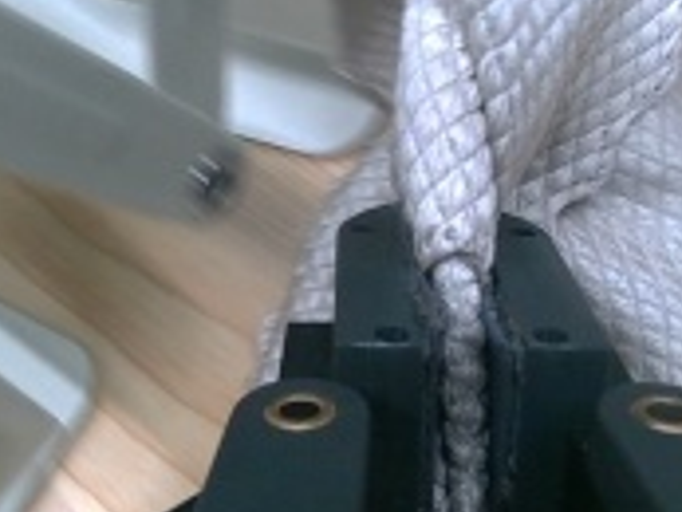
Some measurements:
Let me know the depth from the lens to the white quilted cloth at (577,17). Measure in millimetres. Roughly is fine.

~96 mm

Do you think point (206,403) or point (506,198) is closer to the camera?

Point (506,198)

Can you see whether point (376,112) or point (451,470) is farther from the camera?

Point (376,112)

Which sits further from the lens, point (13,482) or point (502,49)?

Point (13,482)

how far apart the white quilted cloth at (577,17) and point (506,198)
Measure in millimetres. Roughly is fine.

~23 mm

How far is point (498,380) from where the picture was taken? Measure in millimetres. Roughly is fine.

~82 mm

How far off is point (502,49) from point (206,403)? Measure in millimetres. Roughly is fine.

~76 mm

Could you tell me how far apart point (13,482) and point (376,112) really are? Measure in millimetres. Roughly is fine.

~90 mm

